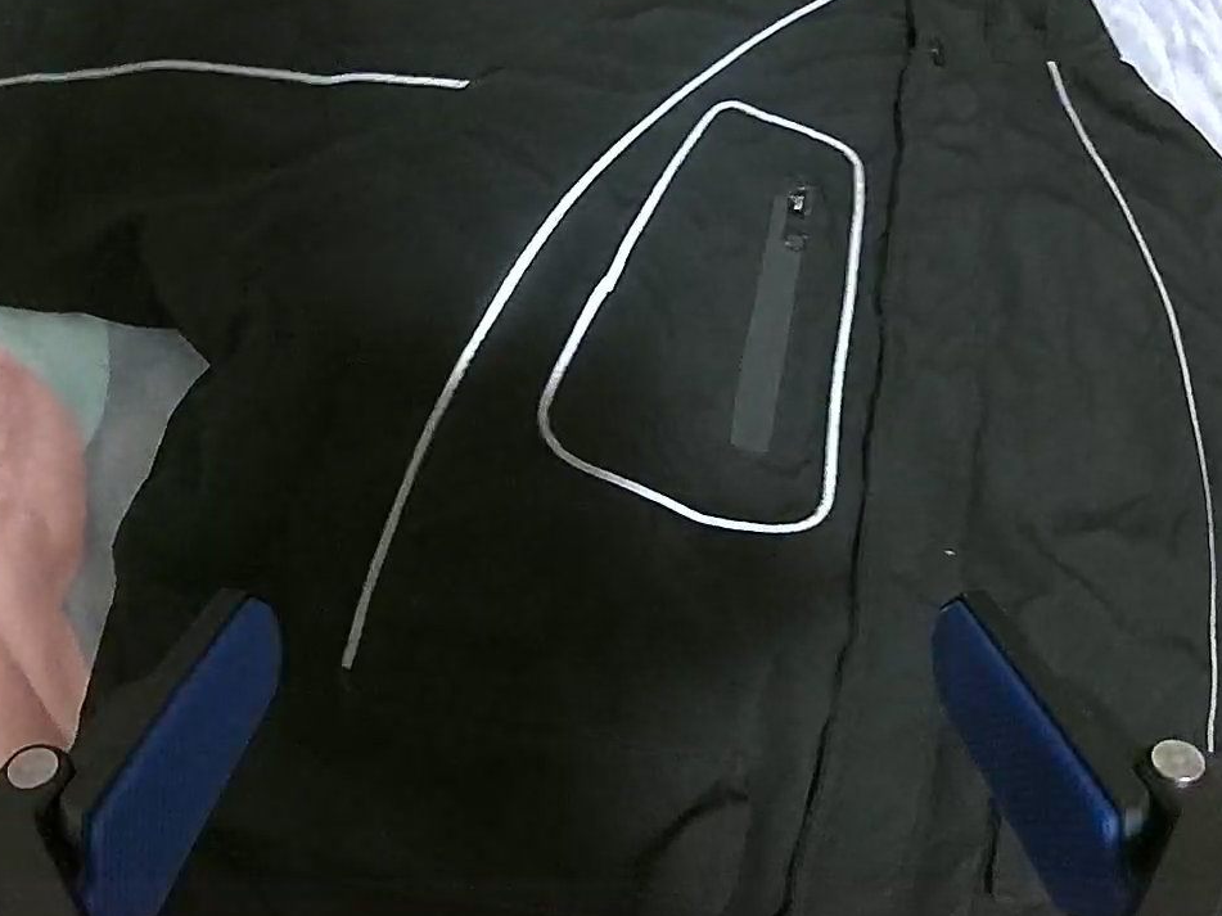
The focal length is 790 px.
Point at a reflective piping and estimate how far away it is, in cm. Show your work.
Location: (722, 107)
Opposite edges: (613, 261), (846, 366)
Span in the image = sqrt((846 - 613)^2 + (366 - 261)^2) = 256 px
Physical span: about 9.5 cm
Distance from the camera = focal length * physical span / span in the image = 790 * 9.5 / 256 = 29.3 cm
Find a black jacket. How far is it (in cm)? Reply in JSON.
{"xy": [666, 281], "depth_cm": 28.6}
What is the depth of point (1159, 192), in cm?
34.4
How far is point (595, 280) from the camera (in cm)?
28.0
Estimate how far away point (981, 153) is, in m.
0.33
